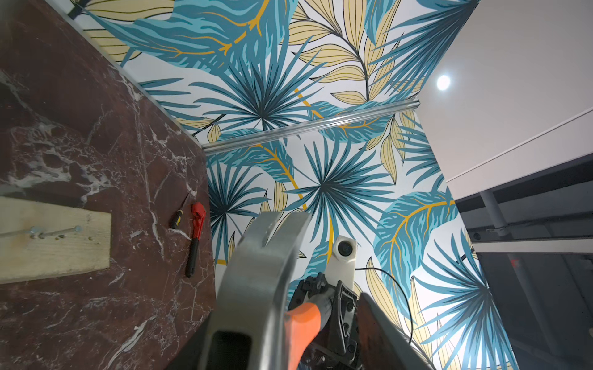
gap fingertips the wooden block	342 millimeters
